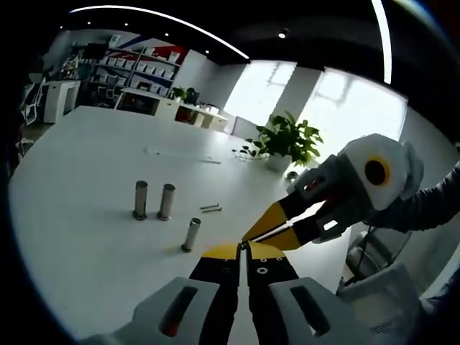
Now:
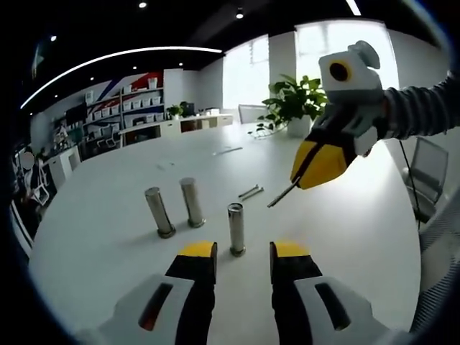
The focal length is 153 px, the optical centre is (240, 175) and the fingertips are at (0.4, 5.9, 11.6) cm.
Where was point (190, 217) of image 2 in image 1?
[161, 211]
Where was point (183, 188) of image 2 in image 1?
[164, 190]
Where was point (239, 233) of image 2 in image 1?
[192, 237]
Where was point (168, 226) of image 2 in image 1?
[143, 212]
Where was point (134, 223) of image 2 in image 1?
[111, 195]
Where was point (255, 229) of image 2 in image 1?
[204, 238]
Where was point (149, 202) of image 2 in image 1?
[137, 190]
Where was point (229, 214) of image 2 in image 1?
[190, 224]
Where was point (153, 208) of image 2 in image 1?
[138, 195]
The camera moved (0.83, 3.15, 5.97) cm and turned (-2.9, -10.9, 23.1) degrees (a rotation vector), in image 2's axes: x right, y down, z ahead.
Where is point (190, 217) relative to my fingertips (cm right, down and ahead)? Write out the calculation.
In image 1: (161, 211)
Lens distortion: too large to triangulate
Depth ≈ 18.8 cm
Right of the camera ≈ -6.5 cm
Down from the camera ≈ 5.4 cm
Offset = (right, down, depth) - fingertips = (-6.5, 5.4, 18.8) - (0.4, 5.9, 11.6) = (-6.9, -0.5, 7.2) cm
If I closed now, would that point be between the fingertips? no
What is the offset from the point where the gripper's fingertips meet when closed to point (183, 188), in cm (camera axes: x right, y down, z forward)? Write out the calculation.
In image 1: (164, 190)
Lens distortion: too large to triangulate
Depth ≈ 17.0 cm
Right of the camera ≈ -6.6 cm
Down from the camera ≈ 1.5 cm
Offset = (right, down, depth) - fingertips = (-6.6, 1.5, 17.0) - (0.4, 5.9, 11.6) = (-7.0, -4.4, 5.4) cm
If I closed now, would that point be between the fingertips? no
